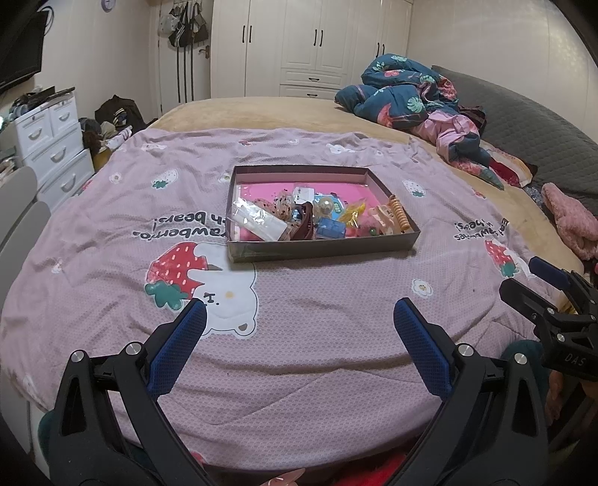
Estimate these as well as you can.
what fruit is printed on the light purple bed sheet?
strawberries
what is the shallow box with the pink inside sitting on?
the bed
How far back from the lens is the bed seen at (261, 347), in centimeters? Tell me briefly.
Around 21.6 cm.
Point (379, 292) is how far from the camera, in centimeters? Tell me briefly.
I'd say 28.8 cm.
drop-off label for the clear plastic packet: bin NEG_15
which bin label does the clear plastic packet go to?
NEG_15
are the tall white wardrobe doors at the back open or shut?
shut
